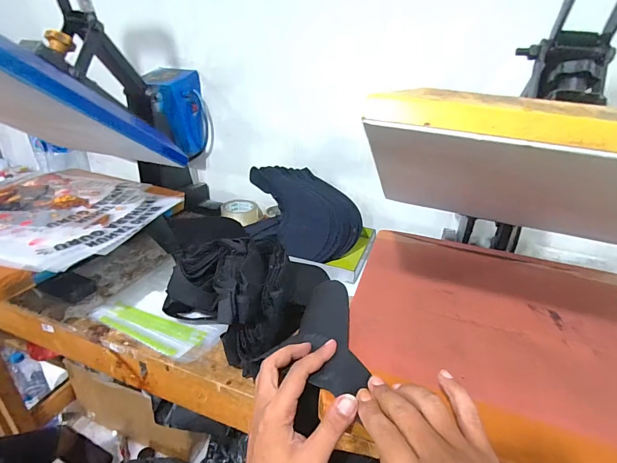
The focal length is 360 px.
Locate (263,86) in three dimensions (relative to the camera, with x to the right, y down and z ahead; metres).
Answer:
(-0.111, -0.361, 0.883)

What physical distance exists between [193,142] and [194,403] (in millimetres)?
642

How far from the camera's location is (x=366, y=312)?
44.4cm

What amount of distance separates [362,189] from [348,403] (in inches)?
24.69

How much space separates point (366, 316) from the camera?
439mm

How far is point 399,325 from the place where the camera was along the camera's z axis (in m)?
0.429

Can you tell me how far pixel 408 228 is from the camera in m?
0.874

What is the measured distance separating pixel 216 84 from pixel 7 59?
523 mm

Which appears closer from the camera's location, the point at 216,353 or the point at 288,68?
the point at 216,353

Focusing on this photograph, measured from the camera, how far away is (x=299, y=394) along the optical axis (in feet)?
1.141

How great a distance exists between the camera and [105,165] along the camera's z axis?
1.202 m

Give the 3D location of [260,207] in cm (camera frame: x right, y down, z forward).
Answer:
(-13.6, -6.8, 99.8)

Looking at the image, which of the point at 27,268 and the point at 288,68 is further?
the point at 288,68

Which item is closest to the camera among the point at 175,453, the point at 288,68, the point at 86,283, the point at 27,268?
the point at 27,268

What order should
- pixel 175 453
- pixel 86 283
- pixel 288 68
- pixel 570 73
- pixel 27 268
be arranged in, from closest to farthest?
pixel 570 73
pixel 27 268
pixel 86 283
pixel 288 68
pixel 175 453

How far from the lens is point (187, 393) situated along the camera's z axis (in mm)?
586

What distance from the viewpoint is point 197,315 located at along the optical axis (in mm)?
645

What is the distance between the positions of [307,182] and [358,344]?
19.33 inches

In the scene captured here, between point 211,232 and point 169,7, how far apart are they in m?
0.572

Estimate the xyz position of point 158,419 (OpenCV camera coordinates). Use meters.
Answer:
(-0.378, 0.475, 0.897)

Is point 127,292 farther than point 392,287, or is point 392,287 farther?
point 127,292

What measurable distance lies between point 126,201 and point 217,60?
423 millimetres

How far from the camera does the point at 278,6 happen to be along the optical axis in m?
0.829
